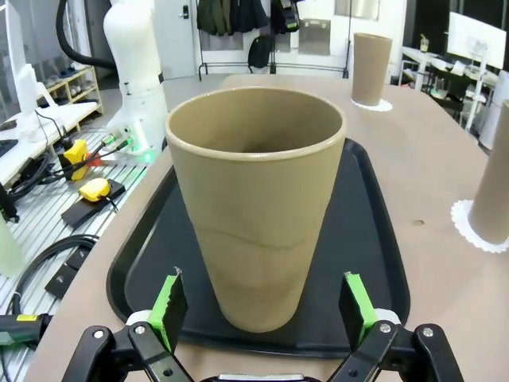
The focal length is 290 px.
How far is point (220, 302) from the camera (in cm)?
20.1
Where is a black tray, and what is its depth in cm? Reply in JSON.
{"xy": [358, 243], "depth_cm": 27.7}
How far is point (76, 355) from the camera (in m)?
0.071
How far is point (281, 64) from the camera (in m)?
3.597
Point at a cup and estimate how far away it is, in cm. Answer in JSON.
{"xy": [266, 210], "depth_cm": 11.7}
